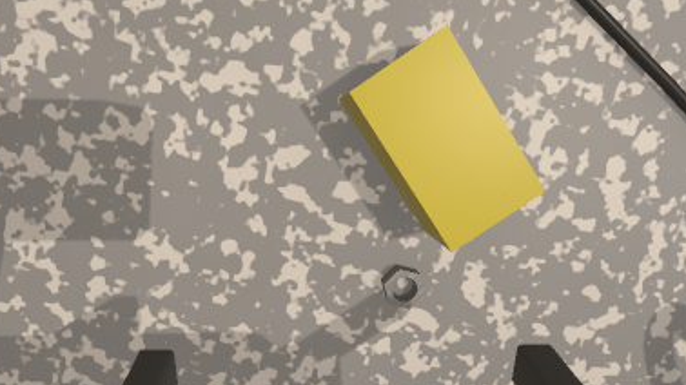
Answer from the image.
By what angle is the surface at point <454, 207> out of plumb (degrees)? 90°
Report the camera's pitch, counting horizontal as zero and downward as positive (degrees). 81°
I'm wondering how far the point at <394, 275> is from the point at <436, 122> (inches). 2.2 inches
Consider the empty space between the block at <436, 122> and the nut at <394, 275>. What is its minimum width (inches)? 0.5 inches
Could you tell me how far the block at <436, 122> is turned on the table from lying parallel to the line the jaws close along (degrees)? 56°
